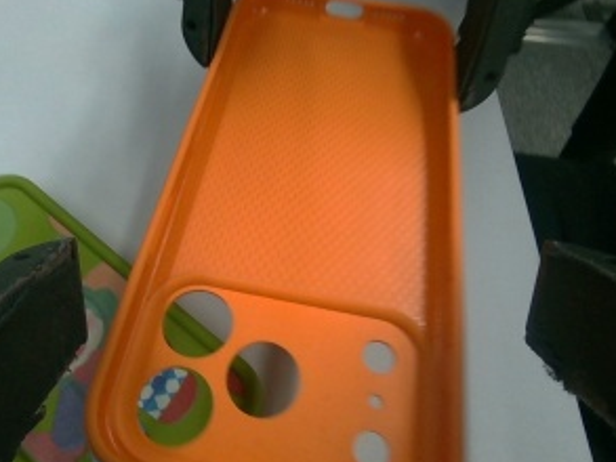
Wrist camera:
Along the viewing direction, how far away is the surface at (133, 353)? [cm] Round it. It's about 10 cm away.
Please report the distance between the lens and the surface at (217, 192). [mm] The surface at (217, 192) sits about 127 mm away.
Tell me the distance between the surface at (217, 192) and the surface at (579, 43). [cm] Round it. 158 cm
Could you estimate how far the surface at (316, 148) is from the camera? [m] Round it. That's 0.14 m.
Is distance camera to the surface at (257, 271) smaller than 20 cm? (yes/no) yes
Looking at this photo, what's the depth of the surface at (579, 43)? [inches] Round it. Close to 54 in.
